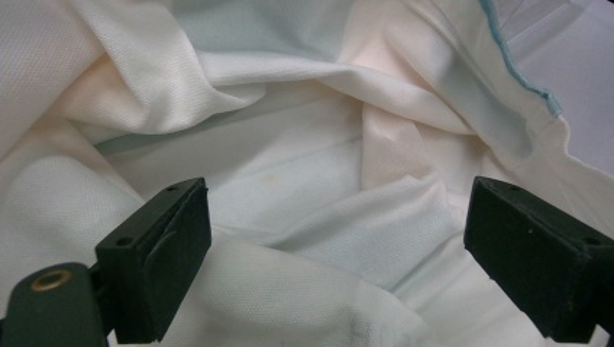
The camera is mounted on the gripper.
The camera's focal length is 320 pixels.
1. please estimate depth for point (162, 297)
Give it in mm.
Relative to the camera, point (162, 297) sits at a depth of 71 mm.
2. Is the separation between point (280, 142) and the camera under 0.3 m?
yes
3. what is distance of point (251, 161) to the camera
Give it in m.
Point (251, 161) sits 0.176 m from the camera.
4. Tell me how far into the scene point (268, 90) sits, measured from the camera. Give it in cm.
The distance from the camera to point (268, 90) is 18.0 cm.
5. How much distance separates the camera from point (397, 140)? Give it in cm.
The depth of point (397, 140) is 18.9 cm.
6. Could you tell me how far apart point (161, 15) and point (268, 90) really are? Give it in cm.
Point (268, 90) lies at a distance from point (161, 15) of about 6.5 cm.
